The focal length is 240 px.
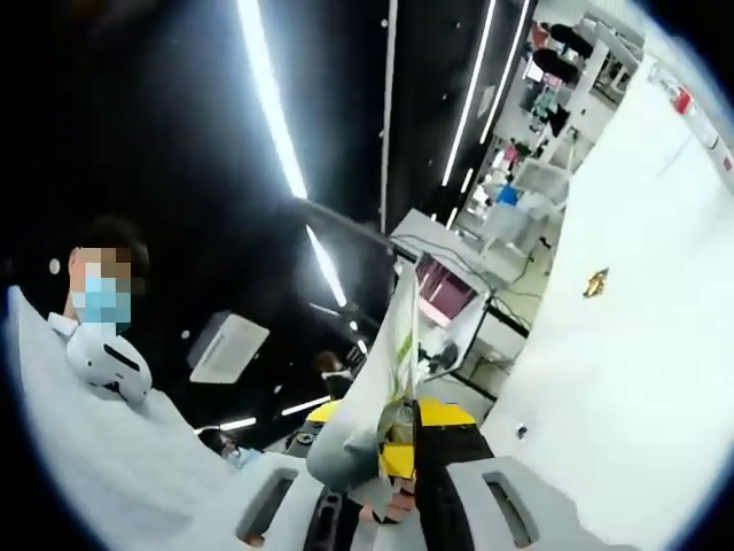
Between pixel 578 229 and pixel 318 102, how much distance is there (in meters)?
2.271

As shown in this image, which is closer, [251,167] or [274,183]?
[251,167]

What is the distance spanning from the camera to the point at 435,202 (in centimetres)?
559.2

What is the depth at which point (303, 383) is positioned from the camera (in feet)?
14.498

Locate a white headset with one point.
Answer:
(110, 362)

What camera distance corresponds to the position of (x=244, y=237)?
1.964 m

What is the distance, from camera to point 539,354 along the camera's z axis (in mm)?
417

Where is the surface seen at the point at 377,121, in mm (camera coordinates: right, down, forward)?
(-56, -2070, 2505)

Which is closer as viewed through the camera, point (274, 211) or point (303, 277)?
point (274, 211)

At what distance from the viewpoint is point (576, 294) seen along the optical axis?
391 millimetres

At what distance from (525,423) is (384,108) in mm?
3181

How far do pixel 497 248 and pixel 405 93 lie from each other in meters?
2.440

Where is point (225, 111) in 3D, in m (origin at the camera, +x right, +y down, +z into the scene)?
(-1.078, -1.206, 1.066)

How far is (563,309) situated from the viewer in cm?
41.6

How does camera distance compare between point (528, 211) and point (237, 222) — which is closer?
point (237, 222)

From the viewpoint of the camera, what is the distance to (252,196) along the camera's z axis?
1.792 m

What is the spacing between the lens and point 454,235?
4618 millimetres

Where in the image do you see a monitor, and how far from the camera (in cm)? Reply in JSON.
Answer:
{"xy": [440, 293], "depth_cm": 81.3}

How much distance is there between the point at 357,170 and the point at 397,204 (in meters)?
1.629
